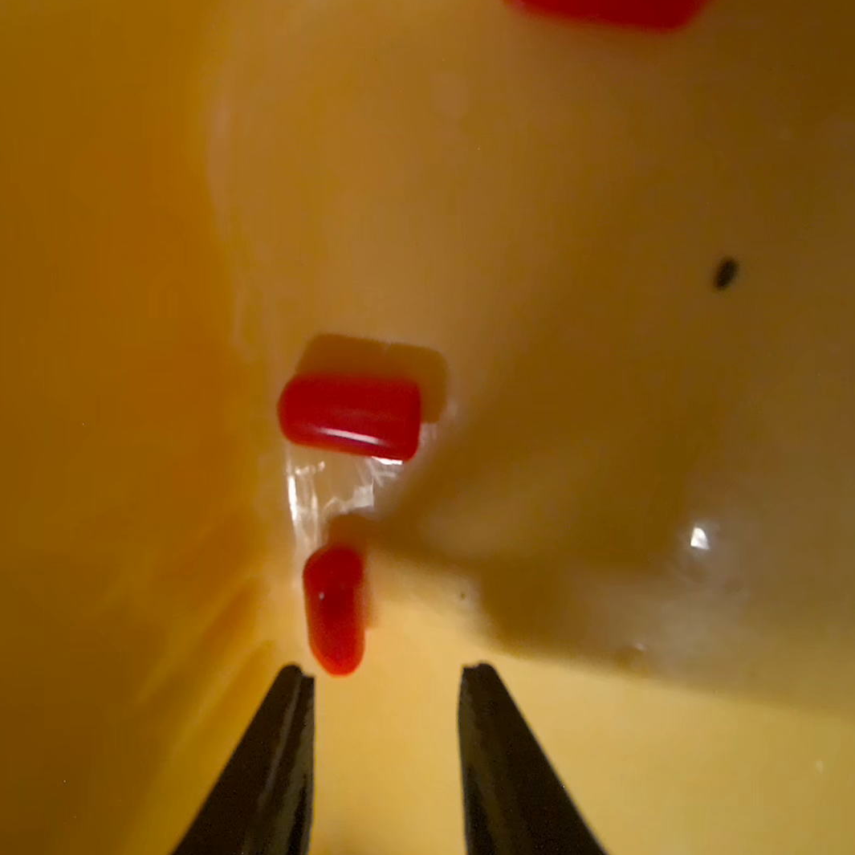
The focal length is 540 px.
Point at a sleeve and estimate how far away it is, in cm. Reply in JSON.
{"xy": [336, 608], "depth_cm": 10.3}
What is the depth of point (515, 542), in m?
0.098
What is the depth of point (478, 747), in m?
0.079
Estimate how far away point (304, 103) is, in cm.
7.8
